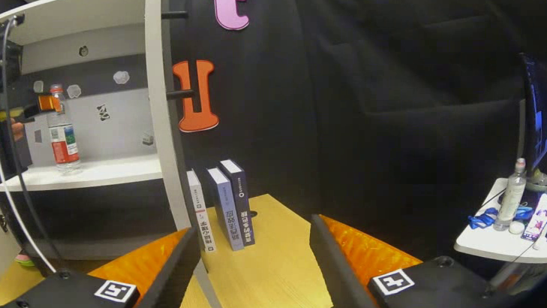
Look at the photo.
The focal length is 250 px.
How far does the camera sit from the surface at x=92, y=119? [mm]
607
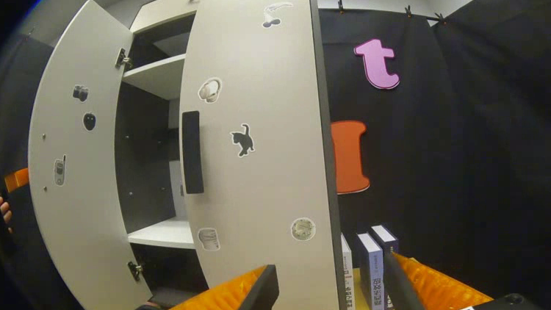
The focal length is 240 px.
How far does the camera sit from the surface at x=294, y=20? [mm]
427
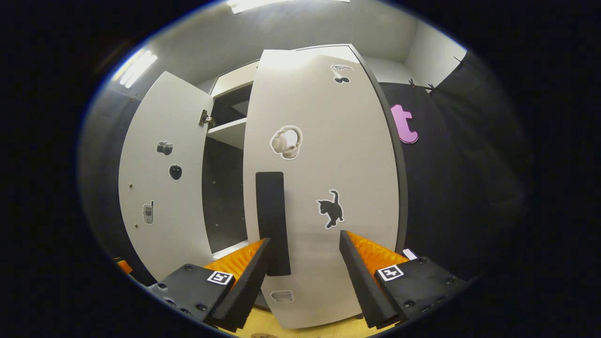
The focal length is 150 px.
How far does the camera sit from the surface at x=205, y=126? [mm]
390
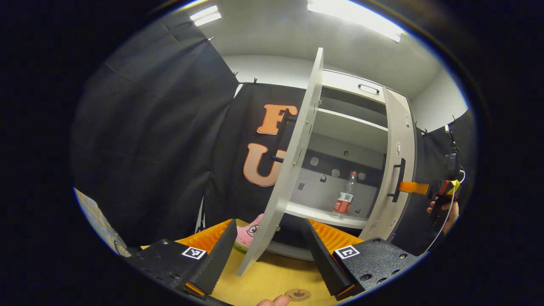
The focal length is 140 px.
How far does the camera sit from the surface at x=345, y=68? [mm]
1297
